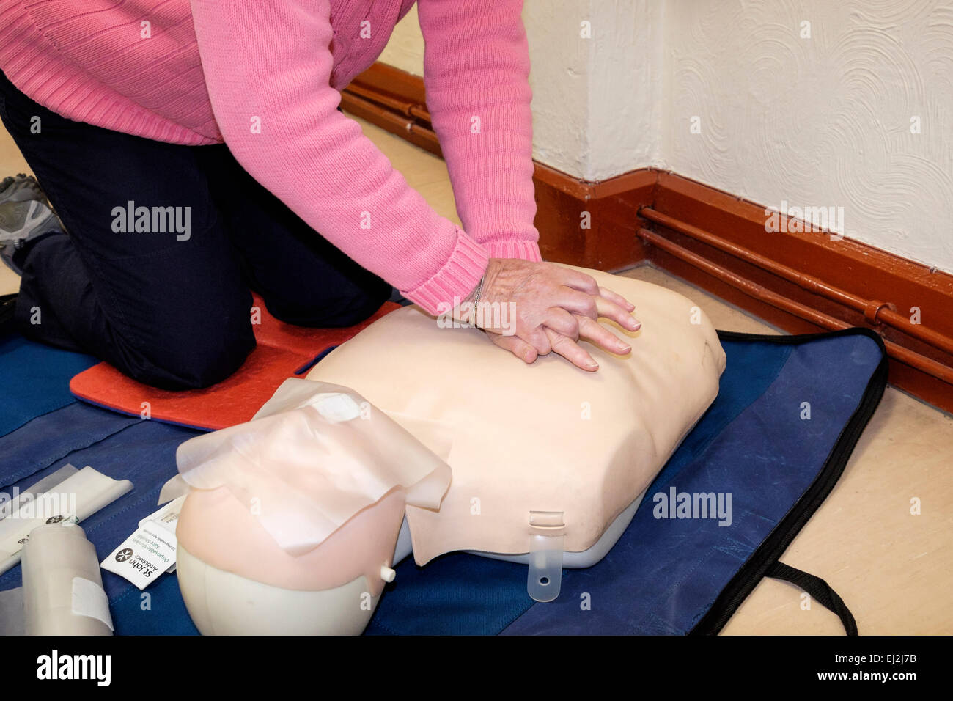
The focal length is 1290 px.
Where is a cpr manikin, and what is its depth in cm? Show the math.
Pixel: (432, 415)
Opposite edges: (177, 560), (723, 365)
Apparent size = √((723 - 177)² + (560 - 365)²) = 580 px
True size ≈ 52.1 cm
Distance = focal length × true size / apparent size = 1290 × 52.1 / 580 = 115.9 cm
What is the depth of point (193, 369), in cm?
147.2
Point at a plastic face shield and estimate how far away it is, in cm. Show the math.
Pixel: (314, 462)
Opposite edges: (177, 462), (443, 462)
Apparent size = 443 - 177 = 266 px
True size ≈ 22.7 cm
Distance = focal length × true size / apparent size = 1290 × 22.7 / 266 = 110.1 cm
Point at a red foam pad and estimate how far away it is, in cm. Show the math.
Pixel: (227, 393)
Opposite edges: (81, 399), (399, 307)
Apparent size = √((399 - 81)² + (399 - 307)²) = 331 px
True size ≈ 38.5 cm
Distance = focal length × true size / apparent size = 1290 × 38.5 / 331 = 150.0 cm
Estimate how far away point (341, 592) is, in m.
1.097
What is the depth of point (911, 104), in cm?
138.1
